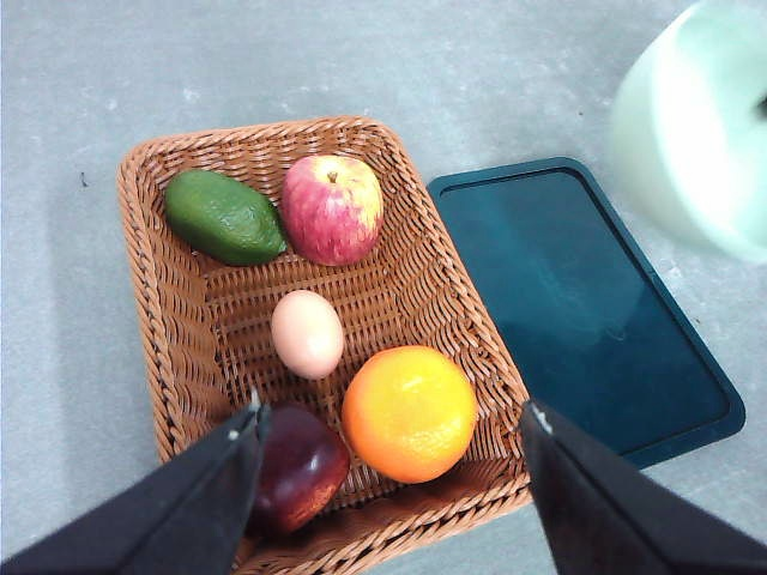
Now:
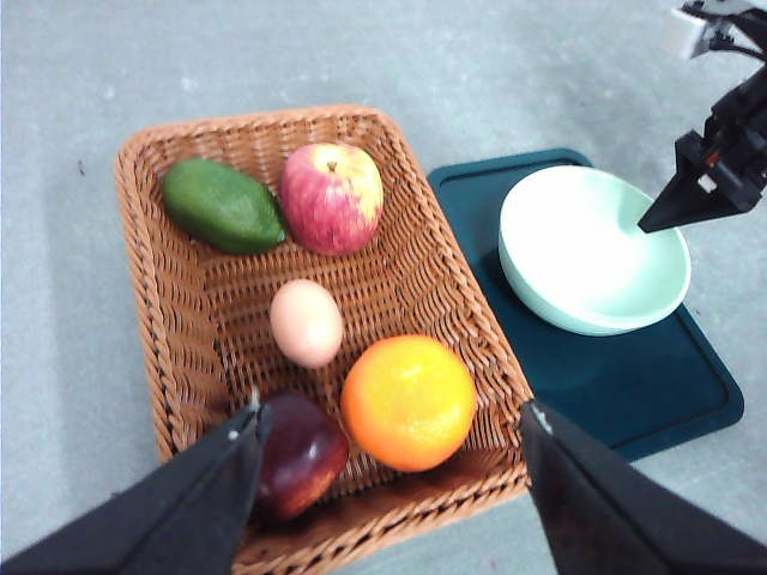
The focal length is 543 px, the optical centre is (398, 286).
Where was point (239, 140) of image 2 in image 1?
[240, 152]
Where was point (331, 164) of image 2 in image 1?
[331, 175]
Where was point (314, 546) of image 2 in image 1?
[316, 560]
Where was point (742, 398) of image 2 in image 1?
[743, 407]
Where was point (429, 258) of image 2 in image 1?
[429, 268]
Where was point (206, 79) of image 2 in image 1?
[208, 91]
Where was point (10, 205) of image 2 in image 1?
[12, 217]
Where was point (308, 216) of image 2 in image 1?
[309, 226]
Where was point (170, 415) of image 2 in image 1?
[172, 427]
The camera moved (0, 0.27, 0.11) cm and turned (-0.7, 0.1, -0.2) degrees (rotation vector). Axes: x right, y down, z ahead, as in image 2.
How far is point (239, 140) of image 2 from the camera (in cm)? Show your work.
In image 1: (240, 152)
Lens distortion: small
Corrected for the turn = (240, 152) rotated by (0.7, -0.1, 0.2) degrees = (239, 144)
Shift in y = 144 - 140 = 4 px, too small to triangulate
Depth ≈ 39.3 cm
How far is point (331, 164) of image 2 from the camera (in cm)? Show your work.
In image 1: (331, 175)
Lens distortion: small
Corrected for the turn = (331, 175) rotated by (0.7, -0.1, 0.2) degrees = (330, 168)
Shift in y = 168 - 164 = 4 px, too small to triangulate
Depth ≈ 35.8 cm
